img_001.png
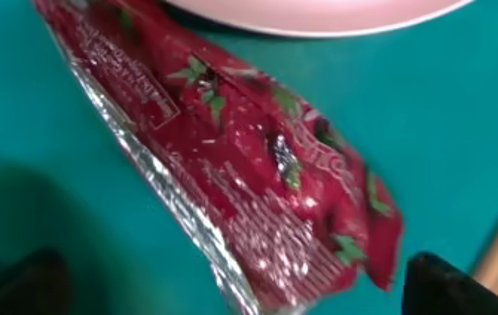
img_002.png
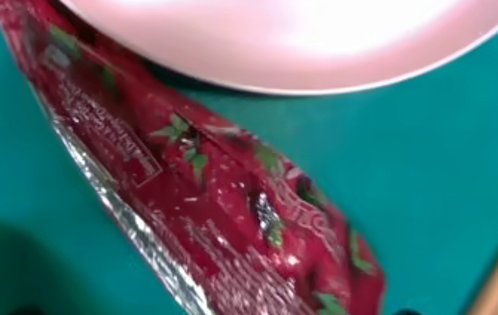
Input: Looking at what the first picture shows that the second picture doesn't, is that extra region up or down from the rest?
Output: down
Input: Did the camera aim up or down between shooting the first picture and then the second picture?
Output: up
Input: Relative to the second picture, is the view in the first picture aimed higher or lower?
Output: lower
